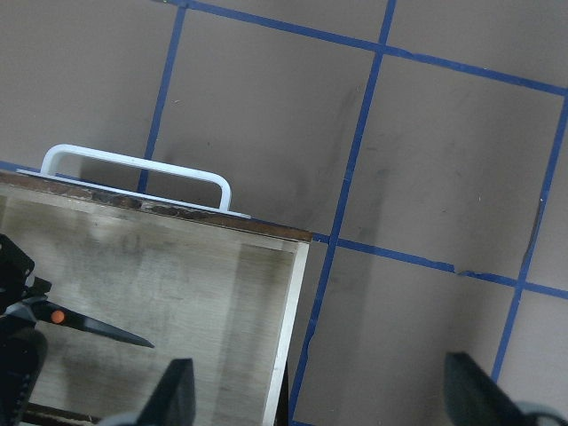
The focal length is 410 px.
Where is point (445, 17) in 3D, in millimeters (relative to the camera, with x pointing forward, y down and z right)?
(488, -234, 190)

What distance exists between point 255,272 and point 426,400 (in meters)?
0.29

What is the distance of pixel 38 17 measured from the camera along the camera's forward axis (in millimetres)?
492

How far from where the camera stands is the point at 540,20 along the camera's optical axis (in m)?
0.49

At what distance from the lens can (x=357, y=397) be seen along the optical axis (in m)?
0.51

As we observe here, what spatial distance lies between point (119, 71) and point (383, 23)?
1.053 ft

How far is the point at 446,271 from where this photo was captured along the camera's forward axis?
0.50 metres

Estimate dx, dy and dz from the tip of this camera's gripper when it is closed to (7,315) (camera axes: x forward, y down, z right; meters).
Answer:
(0.134, 0.015, -0.211)

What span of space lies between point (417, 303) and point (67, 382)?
0.39 meters

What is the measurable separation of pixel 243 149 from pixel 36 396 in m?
0.33

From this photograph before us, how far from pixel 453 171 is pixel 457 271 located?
12.1 centimetres

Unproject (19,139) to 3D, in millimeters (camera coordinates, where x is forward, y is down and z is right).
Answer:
(500, -91, -324)

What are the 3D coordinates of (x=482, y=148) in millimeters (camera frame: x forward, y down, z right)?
(495, -79, 237)

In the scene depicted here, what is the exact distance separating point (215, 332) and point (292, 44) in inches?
13.30

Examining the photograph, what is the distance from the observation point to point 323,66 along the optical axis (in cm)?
49.2

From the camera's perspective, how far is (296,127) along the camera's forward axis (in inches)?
19.52

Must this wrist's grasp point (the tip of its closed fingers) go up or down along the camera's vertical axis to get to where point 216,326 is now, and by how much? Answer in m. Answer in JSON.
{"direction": "down", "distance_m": 0.048}

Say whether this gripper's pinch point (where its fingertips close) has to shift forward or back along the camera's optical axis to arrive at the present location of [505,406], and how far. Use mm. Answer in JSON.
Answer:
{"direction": "back", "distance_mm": 50}

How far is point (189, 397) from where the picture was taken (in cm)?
14.0

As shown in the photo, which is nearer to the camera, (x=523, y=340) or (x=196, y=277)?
(x=196, y=277)

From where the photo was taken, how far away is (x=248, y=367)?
1.279ft

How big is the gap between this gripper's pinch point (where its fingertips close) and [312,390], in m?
0.39

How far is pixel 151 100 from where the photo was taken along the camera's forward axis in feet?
1.63

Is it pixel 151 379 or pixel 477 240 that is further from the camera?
pixel 477 240

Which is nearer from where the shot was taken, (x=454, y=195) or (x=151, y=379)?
(x=151, y=379)
